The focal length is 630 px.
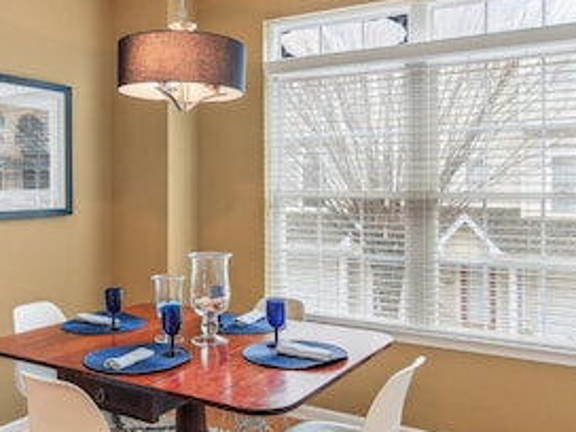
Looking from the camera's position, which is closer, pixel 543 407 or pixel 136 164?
pixel 543 407

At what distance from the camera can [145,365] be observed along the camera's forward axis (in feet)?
6.68

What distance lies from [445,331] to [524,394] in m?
0.45

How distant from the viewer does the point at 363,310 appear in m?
3.53

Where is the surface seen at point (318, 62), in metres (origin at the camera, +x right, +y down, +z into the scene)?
(0.15, -0.86, 3.59)

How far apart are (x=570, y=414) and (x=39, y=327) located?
245cm

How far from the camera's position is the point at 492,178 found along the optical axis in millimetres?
3189

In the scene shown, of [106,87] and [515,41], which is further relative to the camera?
[106,87]

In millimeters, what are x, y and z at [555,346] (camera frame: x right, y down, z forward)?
(1212, 603, 3057)

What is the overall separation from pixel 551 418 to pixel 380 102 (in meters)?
1.75

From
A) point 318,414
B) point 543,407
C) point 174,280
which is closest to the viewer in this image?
point 174,280

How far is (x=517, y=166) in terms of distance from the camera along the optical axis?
313 cm

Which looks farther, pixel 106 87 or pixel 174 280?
pixel 106 87

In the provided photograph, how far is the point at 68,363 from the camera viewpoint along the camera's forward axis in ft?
6.71

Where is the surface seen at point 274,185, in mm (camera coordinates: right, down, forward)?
(-98, -179, 3777)

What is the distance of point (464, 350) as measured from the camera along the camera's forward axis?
3.23m

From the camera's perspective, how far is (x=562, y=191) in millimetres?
3052

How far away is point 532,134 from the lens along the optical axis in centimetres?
311

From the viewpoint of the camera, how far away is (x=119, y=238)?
3.91 m

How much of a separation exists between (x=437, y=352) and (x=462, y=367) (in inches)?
5.4

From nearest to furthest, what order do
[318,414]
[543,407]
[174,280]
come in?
1. [174,280]
2. [543,407]
3. [318,414]

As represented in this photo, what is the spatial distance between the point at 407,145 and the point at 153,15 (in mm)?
1682

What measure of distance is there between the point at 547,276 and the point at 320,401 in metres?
1.37
